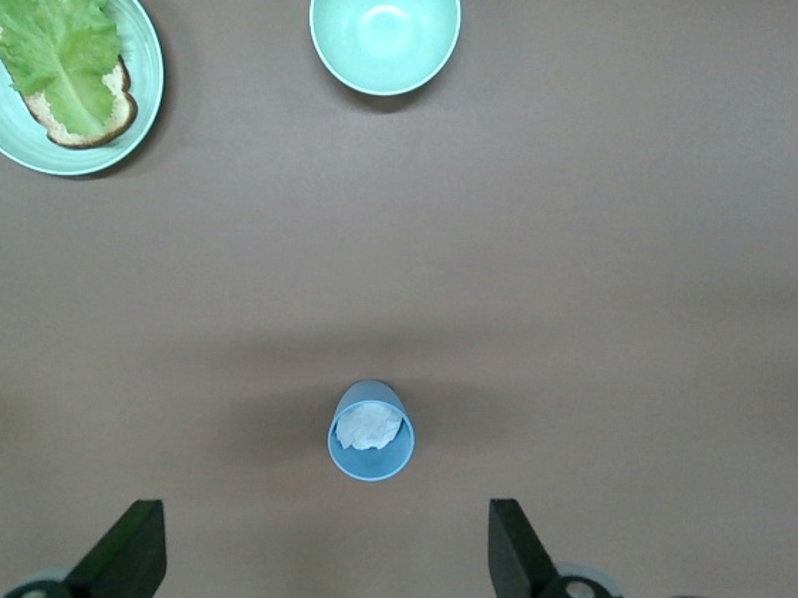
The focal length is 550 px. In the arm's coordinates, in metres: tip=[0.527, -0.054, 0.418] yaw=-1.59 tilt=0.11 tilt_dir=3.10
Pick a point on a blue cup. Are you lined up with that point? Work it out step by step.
Blue cup: pixel (374, 463)
Going straight down, the gripper lands at: (354, 282)
Error right in the image ~ 0.016 m
Error up in the image ~ -0.166 m
Image right, in the arm's axes = (cos(yaw), sin(yaw)) = (cos(-1.59), sin(-1.59)) = (-0.019, -1.000)
Image up, in the arm's axes = (-sin(yaw), cos(yaw)) = (1.000, -0.019)
Move = error right * image right + error up * image up = 0.016 * (-0.019, -1.000) + (-0.166) * (1.000, -0.019) = (-0.166, -0.013) m
New position = tip + move = (0.527, -0.054) + (-0.166, -0.013) = (0.361, -0.067) m
Distance to move = sqrt((-0.166)**2 + (-0.013)**2) = 0.167 m
Lined up (within 0.02 m)? 0.167 >= 0.02, so no
